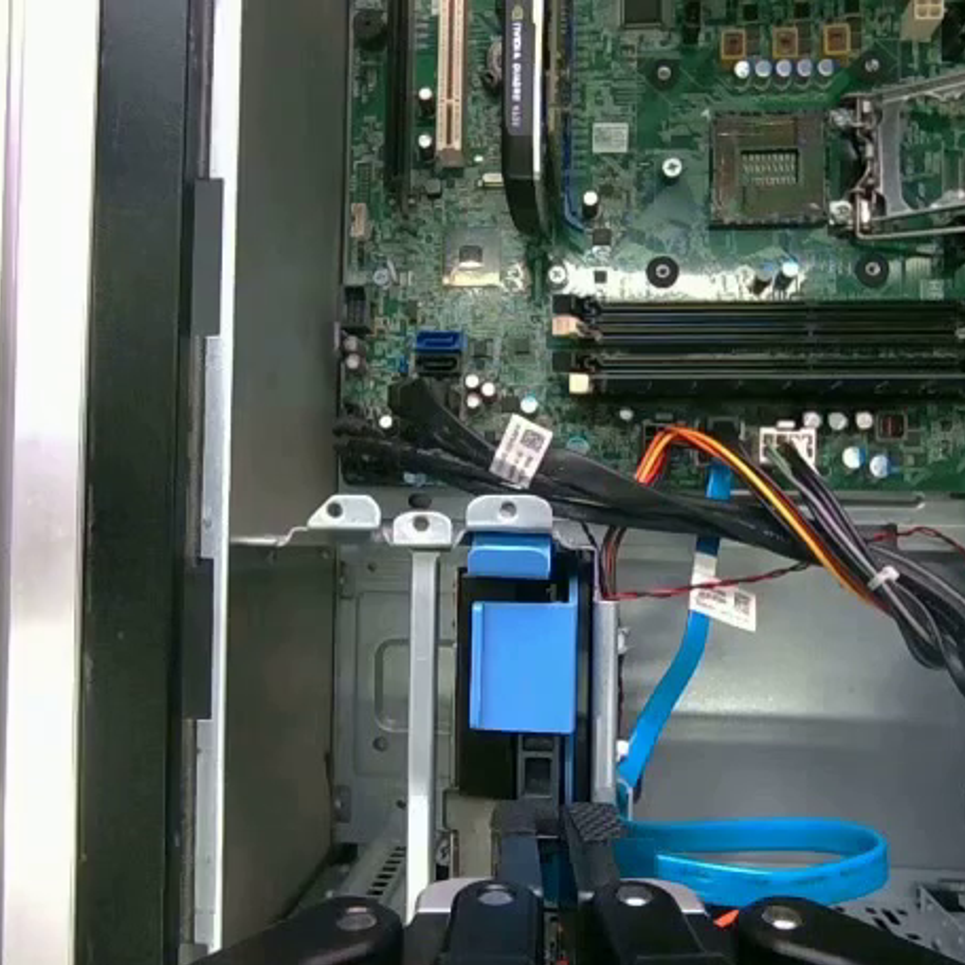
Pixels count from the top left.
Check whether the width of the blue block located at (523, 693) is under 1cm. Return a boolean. false
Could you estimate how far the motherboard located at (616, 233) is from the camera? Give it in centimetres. ~31.1cm
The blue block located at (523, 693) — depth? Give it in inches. ~6.6in
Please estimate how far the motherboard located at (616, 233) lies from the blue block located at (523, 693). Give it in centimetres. ~20.4cm
